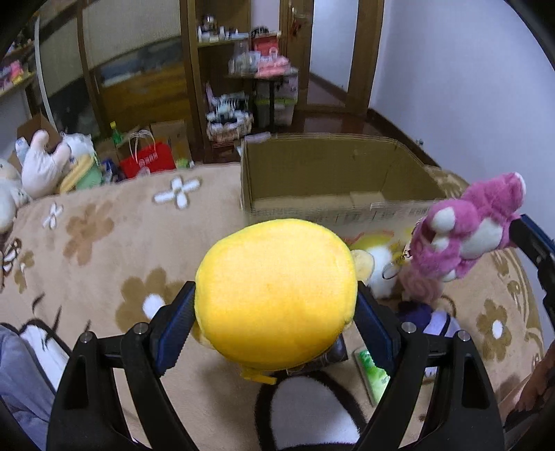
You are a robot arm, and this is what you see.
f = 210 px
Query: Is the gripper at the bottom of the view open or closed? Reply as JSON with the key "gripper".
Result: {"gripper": "open"}
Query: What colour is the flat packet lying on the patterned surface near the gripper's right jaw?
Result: Green and white
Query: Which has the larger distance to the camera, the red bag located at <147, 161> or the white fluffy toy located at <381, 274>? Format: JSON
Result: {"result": "red bag"}
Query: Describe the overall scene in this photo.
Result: A gripper holds a rounded, yellow-orange object over a patterned surface in a cluttered room. Behind it is an open cardboard box, with a pink plush and other soft items to the right. More objects and furniture fill the background.
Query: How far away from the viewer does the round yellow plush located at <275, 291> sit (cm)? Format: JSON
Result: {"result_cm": 9.3}
